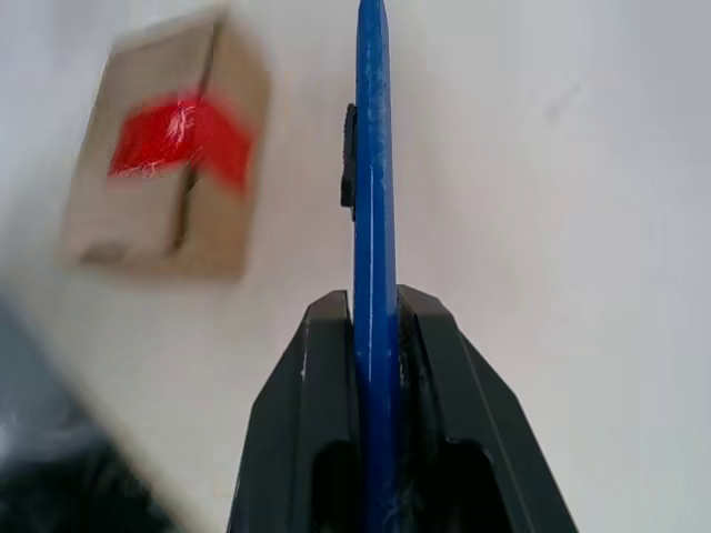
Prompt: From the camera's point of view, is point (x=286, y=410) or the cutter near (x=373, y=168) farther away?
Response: cutter near (x=373, y=168)

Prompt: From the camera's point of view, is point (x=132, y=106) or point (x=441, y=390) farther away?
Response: point (x=132, y=106)

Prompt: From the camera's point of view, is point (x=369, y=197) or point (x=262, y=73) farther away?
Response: point (x=262, y=73)

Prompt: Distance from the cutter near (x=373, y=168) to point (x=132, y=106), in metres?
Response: 0.228

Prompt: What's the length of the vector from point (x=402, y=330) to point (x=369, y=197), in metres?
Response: 0.027

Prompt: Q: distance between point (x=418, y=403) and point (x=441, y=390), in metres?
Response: 0.005

